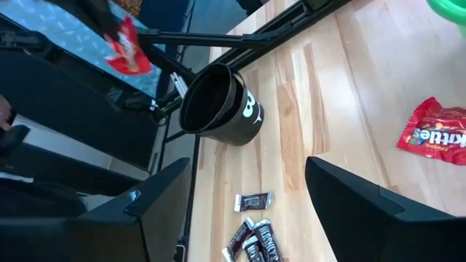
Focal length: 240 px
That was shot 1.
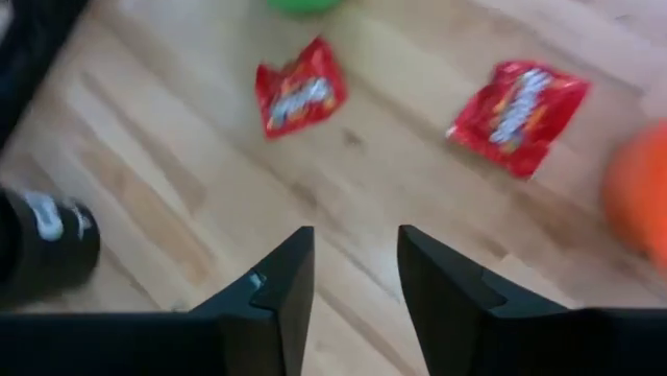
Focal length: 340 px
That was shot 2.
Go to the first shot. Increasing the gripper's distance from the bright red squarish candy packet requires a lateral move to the left.
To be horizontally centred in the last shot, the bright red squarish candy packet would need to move left.
